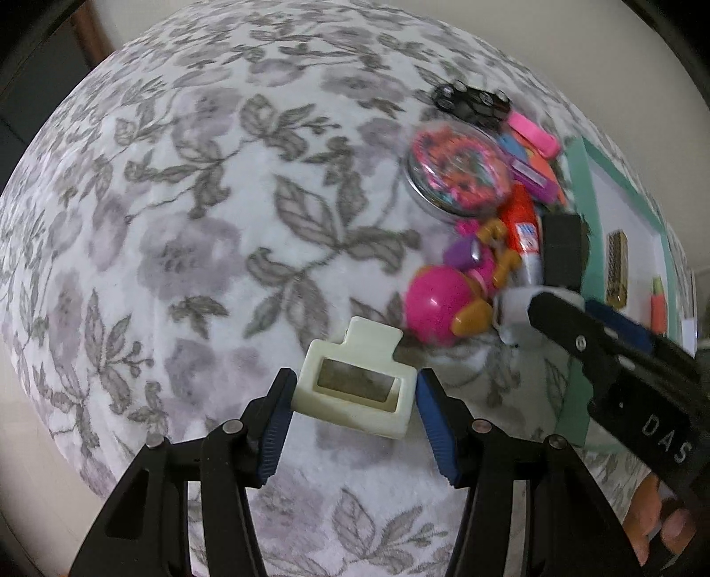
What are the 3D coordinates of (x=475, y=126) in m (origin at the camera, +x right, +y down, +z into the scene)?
(0.104, -0.151, 0.178)

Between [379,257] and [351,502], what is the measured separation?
0.452 ft

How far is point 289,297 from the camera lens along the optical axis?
13.7cm

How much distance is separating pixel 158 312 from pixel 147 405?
5.6cm

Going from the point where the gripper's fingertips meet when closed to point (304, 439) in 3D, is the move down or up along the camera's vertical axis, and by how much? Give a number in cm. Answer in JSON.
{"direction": "down", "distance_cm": 3.4}

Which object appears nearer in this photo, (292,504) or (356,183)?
(292,504)

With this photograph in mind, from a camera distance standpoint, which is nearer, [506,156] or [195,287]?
[195,287]

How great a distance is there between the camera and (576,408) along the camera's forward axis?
14.1 centimetres

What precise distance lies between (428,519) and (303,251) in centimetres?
17.6

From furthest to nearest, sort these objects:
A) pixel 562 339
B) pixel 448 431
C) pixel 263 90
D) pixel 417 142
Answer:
pixel 263 90
pixel 417 142
pixel 562 339
pixel 448 431

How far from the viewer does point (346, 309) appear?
5.50 inches

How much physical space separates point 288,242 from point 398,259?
6.1 cm

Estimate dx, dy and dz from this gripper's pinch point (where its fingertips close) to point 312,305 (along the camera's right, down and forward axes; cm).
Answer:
(-2.1, -3.5, 0.7)

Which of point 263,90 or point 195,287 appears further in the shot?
point 263,90

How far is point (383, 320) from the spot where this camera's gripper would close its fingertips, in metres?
0.033

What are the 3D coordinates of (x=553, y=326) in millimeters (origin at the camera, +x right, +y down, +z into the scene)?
(89, 10, 98)

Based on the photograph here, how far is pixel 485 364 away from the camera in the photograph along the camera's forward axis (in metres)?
0.144

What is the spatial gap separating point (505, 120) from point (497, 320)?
6.83 inches

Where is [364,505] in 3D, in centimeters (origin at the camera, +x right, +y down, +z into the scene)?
(0.6, 11.2, 12.2)

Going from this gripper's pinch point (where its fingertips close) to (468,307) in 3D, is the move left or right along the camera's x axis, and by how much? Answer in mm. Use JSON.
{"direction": "right", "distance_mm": 50}

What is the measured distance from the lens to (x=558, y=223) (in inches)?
5.14

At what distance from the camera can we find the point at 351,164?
0.156m

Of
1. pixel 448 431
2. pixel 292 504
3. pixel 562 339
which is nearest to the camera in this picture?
pixel 448 431

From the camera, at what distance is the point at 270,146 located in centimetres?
15.2

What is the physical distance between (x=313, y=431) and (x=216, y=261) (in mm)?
104

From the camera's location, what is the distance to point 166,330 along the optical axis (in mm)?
126

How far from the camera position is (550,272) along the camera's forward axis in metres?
0.131
